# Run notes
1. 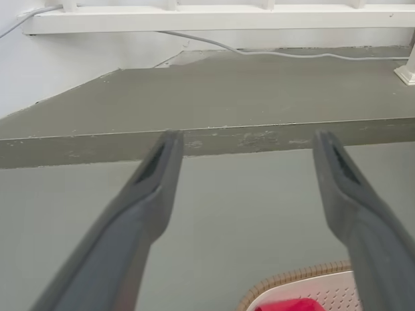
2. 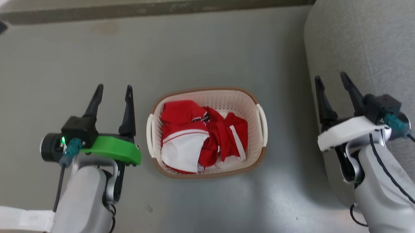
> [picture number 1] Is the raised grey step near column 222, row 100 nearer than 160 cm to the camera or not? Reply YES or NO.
YES
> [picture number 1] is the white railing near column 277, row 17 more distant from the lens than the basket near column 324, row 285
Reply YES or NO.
YES
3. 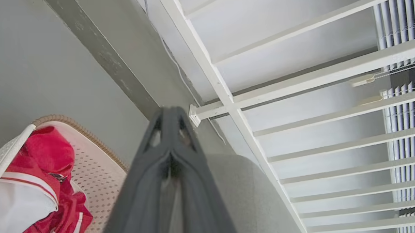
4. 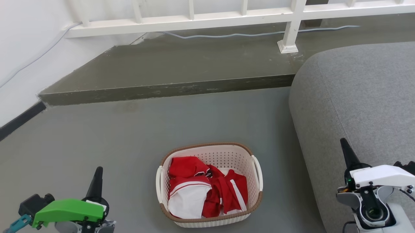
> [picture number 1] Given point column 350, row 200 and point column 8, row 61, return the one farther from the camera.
Out of point column 350, row 200 and point column 8, row 61, the one further from the camera is point column 8, row 61.
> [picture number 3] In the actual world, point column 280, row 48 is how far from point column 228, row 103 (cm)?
The vector from point column 280, row 48 to point column 228, row 103 has a length of 33.6 cm.
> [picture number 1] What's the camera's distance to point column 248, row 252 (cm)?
Measured from the camera, point column 248, row 252 is 54.7 cm away.
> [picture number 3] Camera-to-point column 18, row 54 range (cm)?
The distance from the camera to point column 18, row 54 is 47.5 cm.
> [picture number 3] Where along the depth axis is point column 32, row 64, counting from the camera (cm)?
Point column 32, row 64 is at a depth of 50.1 cm.
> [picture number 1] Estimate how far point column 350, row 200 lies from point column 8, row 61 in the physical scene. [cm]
Point column 8, row 61 and point column 350, row 200 are 71.7 cm apart.
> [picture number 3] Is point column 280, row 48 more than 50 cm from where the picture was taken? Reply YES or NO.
YES
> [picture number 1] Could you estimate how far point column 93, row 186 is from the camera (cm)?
The camera depth at point column 93, row 186 is 65.6 cm.
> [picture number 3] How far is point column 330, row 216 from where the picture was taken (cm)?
Seen from the camera, point column 330, row 216 lies at a depth of 142.1 cm.
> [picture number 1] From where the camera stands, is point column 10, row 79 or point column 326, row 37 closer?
Checking point column 10, row 79 against point column 326, row 37, the one with less depth is point column 10, row 79.
